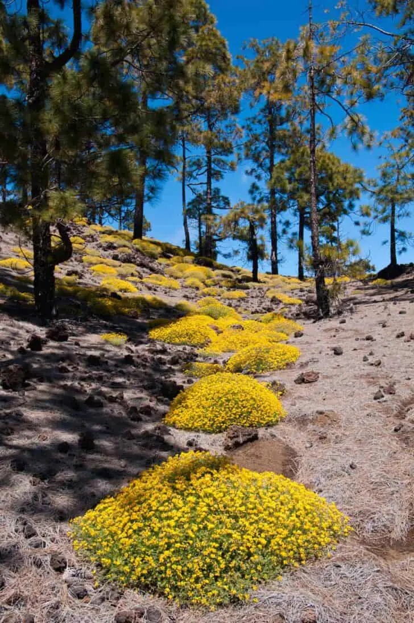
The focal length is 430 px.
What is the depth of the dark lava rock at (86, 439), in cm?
550.4
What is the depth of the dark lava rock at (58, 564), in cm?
358.5
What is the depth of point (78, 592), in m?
3.395
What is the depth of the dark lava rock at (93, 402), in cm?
681.2
